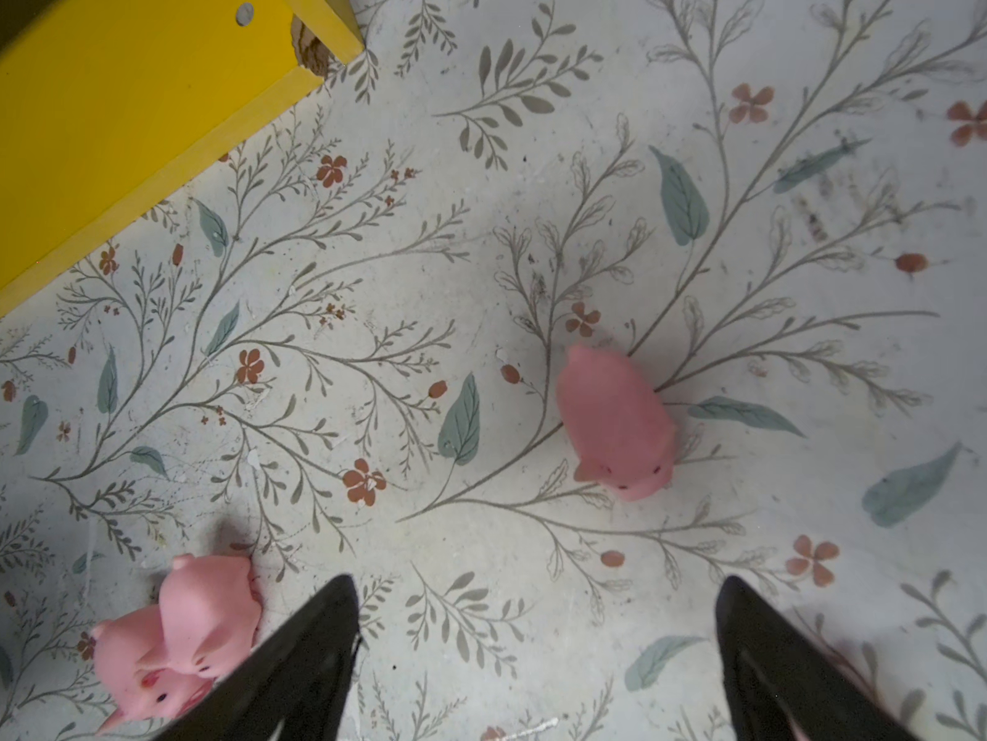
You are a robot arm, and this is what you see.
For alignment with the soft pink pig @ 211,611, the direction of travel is left.
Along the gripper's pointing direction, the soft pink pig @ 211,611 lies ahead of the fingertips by 1.7 inches.
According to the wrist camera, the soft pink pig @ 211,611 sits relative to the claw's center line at 2.7 inches down.
